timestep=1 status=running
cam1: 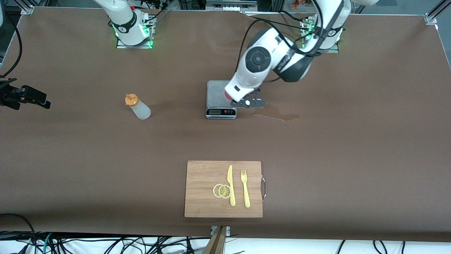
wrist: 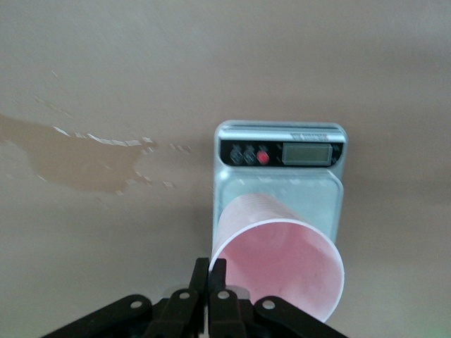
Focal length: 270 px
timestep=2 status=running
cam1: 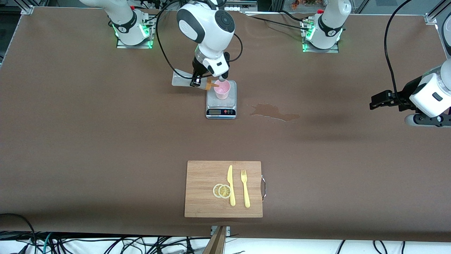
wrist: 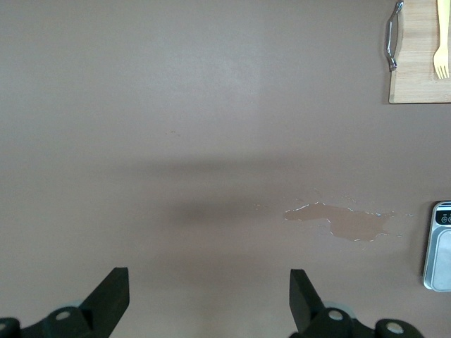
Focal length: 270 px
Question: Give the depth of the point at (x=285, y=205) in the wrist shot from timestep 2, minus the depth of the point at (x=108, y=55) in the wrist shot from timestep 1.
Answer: 0.283 metres

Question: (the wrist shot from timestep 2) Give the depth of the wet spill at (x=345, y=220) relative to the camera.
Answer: 0.574 metres

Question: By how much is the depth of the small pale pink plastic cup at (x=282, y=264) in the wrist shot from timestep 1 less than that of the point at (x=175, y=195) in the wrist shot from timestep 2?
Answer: 0.339 metres

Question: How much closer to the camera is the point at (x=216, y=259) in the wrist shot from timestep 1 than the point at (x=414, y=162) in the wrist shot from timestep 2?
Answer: 0.397 metres

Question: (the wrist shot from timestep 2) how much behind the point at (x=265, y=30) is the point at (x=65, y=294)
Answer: 0.101 metres

